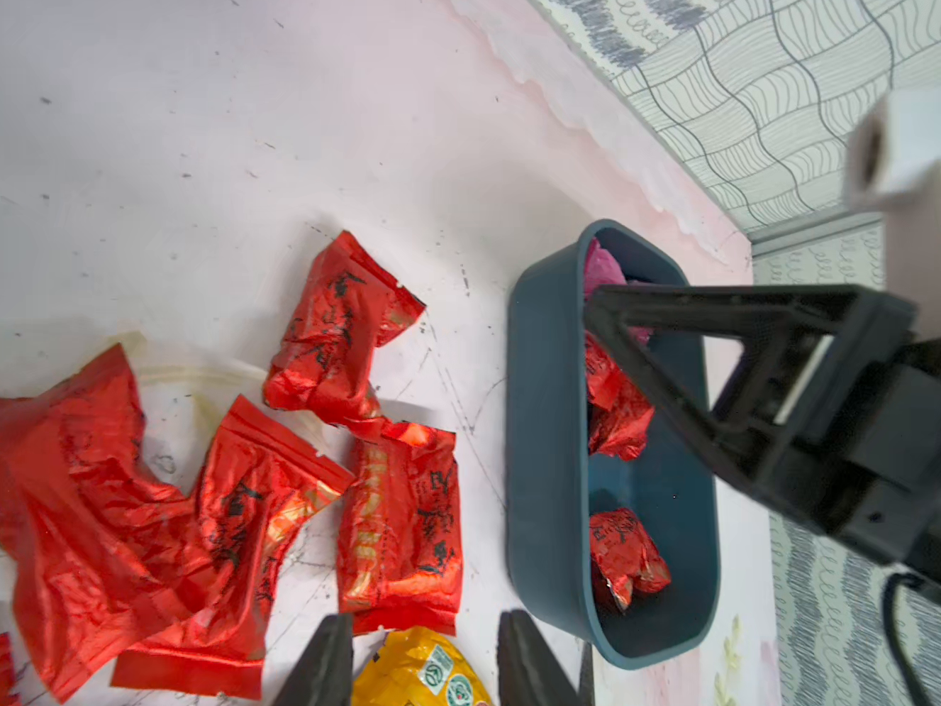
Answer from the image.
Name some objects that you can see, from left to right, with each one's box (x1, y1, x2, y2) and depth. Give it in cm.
1. red foil packet: [112, 397, 354, 699]; 18.5 cm
2. red foil packet: [263, 231, 425, 436]; 21.1 cm
3. red foil packet: [337, 422, 463, 636]; 20.9 cm
4. dark teal plastic bin: [506, 221, 720, 669]; 26.5 cm
5. red foil packet: [590, 508, 671, 612]; 31.2 cm

